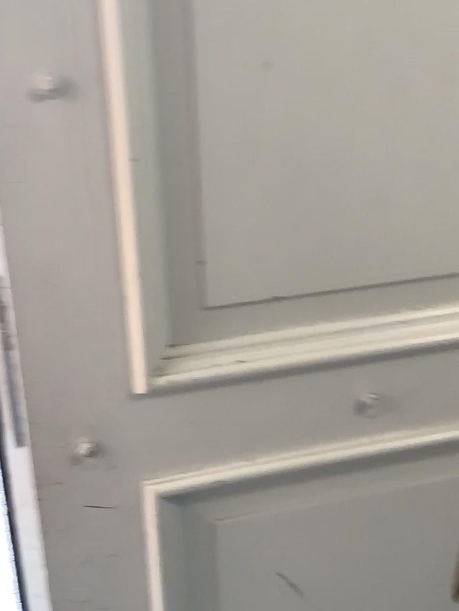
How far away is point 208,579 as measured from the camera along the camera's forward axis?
1.08m

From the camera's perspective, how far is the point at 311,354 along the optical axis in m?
0.96

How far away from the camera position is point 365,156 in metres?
0.90

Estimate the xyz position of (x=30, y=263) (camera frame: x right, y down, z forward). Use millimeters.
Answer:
(-207, -44, 836)

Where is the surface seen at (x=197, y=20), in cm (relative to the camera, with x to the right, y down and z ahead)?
(-3, -29, 79)

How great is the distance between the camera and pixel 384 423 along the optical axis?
1.03 meters

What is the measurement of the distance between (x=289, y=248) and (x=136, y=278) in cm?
18

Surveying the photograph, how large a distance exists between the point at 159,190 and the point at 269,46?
0.19 m

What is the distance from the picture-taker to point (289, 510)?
1.06 meters

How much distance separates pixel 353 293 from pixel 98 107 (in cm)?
38

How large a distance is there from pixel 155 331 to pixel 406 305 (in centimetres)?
31

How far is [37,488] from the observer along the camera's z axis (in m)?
0.95

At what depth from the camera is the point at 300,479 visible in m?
1.05

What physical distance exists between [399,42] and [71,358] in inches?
19.4

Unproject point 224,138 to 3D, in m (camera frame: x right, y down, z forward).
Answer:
(-0.01, -0.18, 0.85)

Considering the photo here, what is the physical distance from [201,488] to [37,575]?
0.23 meters

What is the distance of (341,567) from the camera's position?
1.12 metres

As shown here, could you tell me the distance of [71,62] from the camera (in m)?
0.77
